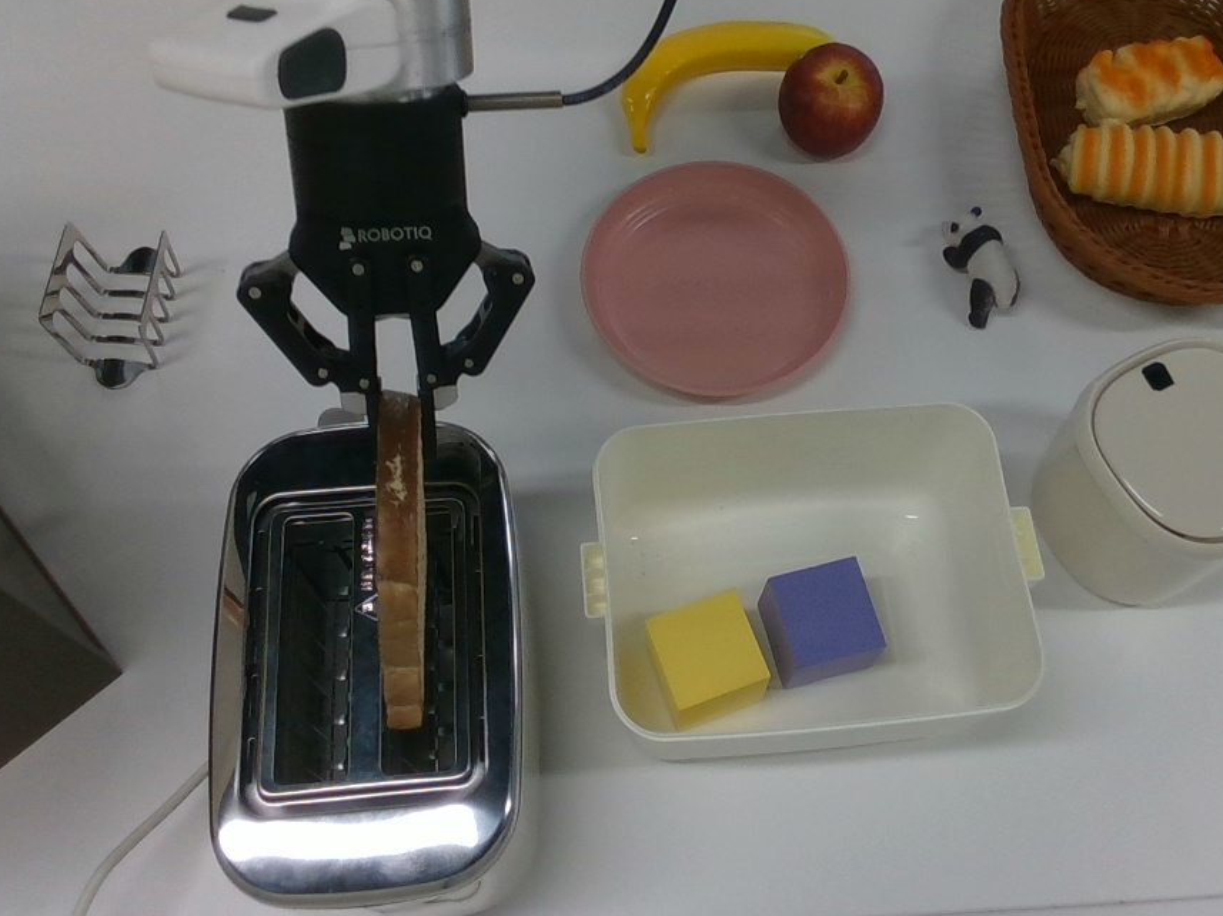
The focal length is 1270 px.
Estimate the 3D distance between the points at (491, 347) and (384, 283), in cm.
5.8
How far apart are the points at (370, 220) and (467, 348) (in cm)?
8.4
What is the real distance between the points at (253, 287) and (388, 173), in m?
0.087
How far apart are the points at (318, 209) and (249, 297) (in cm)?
5.8
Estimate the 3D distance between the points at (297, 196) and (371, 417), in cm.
11.1
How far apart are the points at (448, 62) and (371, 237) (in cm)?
8.9
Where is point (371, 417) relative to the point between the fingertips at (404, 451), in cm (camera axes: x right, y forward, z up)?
-1.1, -2.3, 1.7
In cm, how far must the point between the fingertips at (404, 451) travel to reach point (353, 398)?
4.0
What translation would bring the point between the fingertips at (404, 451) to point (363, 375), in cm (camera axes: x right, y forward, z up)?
-1.2, -3.4, 3.6
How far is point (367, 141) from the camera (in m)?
0.522
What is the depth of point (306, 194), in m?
0.543
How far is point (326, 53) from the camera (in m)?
0.482
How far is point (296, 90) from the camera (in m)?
0.476
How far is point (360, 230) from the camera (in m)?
0.563
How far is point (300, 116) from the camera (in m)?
0.526
